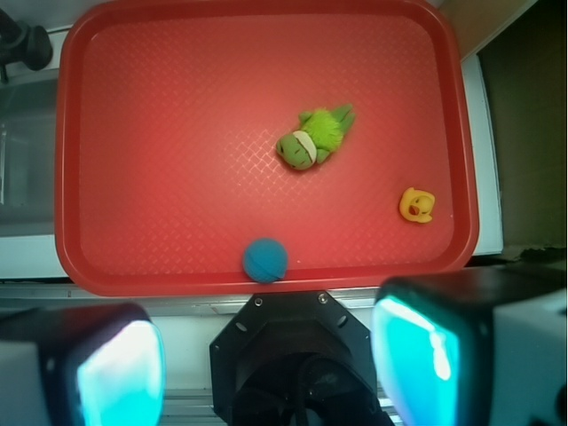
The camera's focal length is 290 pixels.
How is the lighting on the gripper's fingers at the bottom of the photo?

The fingers have very bright, overexposed cyan-white glowing areas.

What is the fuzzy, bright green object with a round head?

A small stuffed animal toy

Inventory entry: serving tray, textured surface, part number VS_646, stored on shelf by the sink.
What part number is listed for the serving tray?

VS_646

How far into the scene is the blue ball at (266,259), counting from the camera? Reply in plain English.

25.5 cm or so.

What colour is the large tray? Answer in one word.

Red

